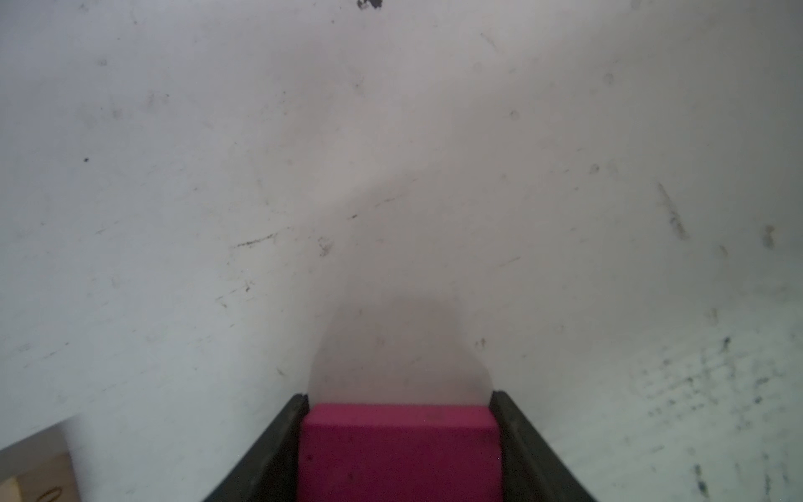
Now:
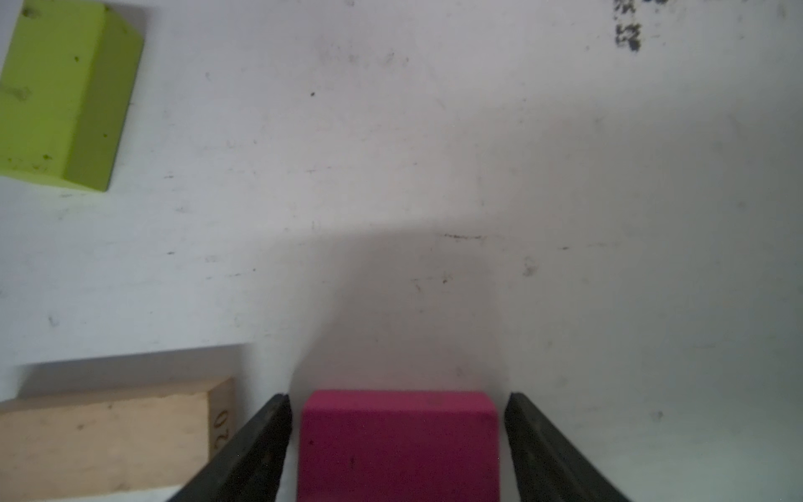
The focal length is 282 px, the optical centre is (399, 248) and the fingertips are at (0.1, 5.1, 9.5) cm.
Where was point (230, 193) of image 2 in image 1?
[24, 279]
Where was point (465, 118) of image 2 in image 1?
[233, 129]
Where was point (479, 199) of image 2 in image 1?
[263, 200]
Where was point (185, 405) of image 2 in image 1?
out of view
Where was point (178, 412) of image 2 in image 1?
out of view
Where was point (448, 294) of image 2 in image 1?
[254, 300]
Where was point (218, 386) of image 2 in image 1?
[39, 467]
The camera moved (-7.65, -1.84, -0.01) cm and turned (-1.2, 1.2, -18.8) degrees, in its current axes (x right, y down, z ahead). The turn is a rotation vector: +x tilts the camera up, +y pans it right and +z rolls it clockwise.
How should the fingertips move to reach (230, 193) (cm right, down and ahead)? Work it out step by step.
In image 1: (24, 279)
Lens distortion: small
Without the rotation = (24, 279) rotated by (1.2, -1.2, 18.8) degrees = (18, 147)
Disparity in x = 18 - 230 = -212 px
Pixels from centre = 18 - 399 = -381 px
Depth = (focal length * move right - pixels from centre * move ahead) / disparity = (282 * (-7.65) - (-381) * (-0.01)) / (-212) = (-2157.3 - 3.81) / (-212) = -2161.11 / (-212) = 10.2 cm
Right of the camera ~ -6.1 cm
Down from the camera ~ -1.8 cm
From the fingertips = (right, down, depth) - fingertips = (-6.1, -1.8, 10.2) - (0.1, 5.1, 9.5) = (-6.2, -6.9, 0.7) cm
Would closing now pinch that exact spot? no
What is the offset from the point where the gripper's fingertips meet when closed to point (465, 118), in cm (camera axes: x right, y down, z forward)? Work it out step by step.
In image 1: (233, 129)
Lens distortion: small
Without the rotation = (233, 129) rotated by (1.2, -1.2, 18.8) degrees = (273, 71)
Disparity in x = 273 - 465 = -192 px
Pixels from centre = 273 - 399 = -126 px
Depth = (focal length * move right - pixels from centre * move ahead) / disparity = (282 * (-7.65) - (-126) * (-0.01)) / (-192) = (-2157.3 - 1.26) / (-192) = -2158.56 / (-192) = 11.2 cm
Right of the camera ~ 2.6 cm
Down from the camera ~ -4.8 cm
From the fingertips = (right, down, depth) - fingertips = (2.6, -4.8, 11.2) - (0.1, 5.1, 9.5) = (2.5, -9.9, 1.7) cm
Would closing now pinch that exact spot? no
